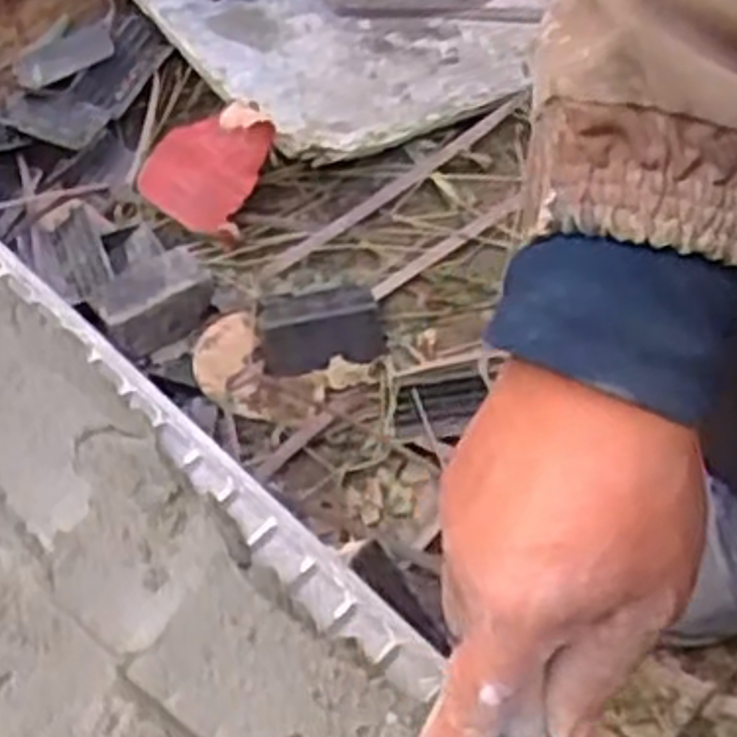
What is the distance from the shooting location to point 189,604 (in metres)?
0.54

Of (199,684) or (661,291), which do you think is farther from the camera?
(199,684)

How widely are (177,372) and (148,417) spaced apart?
27.0cm

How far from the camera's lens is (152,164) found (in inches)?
34.99

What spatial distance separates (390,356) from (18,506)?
1.223 ft

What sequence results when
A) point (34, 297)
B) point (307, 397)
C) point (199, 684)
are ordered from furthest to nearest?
point (307, 397)
point (34, 297)
point (199, 684)

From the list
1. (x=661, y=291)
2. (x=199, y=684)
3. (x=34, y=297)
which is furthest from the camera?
(x=34, y=297)

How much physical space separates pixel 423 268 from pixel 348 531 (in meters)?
0.21

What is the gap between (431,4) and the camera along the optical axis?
99.6 centimetres

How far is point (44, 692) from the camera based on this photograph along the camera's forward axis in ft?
1.70

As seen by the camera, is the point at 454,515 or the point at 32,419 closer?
the point at 454,515

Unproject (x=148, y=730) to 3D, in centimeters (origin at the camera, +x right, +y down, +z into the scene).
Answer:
(-9.3, 14.8, 51.4)

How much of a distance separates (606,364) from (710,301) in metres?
0.04

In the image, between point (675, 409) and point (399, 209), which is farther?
point (399, 209)

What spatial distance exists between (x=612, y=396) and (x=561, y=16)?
128 millimetres

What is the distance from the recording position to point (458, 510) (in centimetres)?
41.4

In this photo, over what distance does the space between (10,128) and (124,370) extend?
1.324 feet

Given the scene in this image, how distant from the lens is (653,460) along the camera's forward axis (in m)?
0.39

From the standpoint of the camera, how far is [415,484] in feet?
2.74

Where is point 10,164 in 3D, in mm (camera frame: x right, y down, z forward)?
(-290, -164, 922)

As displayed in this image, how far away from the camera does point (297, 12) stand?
0.96m

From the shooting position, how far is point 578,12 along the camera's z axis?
0.39m

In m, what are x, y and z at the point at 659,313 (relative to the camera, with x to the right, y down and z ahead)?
(0.087, -0.018, 0.373)
